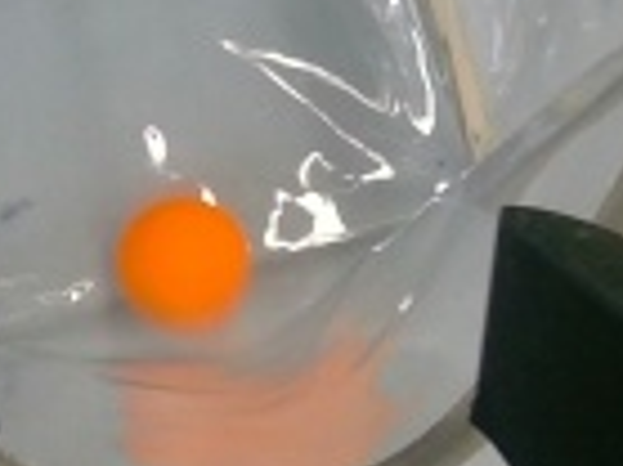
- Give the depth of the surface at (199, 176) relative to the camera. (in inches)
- 12.8 in.
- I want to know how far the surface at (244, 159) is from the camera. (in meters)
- 0.328 m.
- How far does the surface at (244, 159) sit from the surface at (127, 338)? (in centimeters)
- 7.1 cm.
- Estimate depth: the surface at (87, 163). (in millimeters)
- 319 mm.
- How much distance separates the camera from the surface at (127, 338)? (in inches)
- 12.3 in.
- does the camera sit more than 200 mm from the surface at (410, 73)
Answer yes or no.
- Yes.
